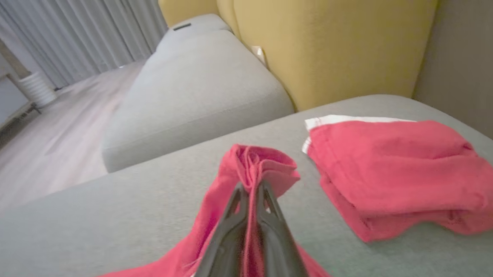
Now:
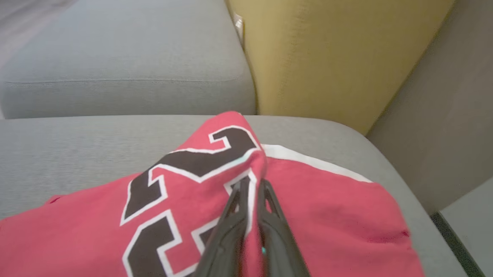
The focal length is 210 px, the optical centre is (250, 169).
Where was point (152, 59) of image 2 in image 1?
[204, 101]
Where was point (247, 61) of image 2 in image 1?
[276, 78]
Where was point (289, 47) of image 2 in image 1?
[311, 49]
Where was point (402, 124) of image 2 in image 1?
[442, 77]
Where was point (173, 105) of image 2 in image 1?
[230, 129]
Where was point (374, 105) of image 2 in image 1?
[407, 69]
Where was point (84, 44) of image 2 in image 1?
[153, 107]
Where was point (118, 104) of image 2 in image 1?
[189, 141]
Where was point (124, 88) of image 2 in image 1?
[191, 128]
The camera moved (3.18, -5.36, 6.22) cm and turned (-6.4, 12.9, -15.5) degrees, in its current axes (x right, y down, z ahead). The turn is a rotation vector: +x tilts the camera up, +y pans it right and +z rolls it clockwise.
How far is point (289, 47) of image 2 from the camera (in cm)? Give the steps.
Same point in image 1: (311, 49)
Lens distortion: small
Without the rotation = (311, 49) rotated by (6.4, -12.9, 15.5) degrees = (298, 39)
Parallax in x = 298 - 289 = 9 px, too small to triangulate
Depth: about 37.8 cm
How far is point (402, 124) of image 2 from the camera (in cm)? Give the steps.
Same point in image 1: (442, 77)
Lens distortion: too large to triangulate
Depth: about 47.7 cm
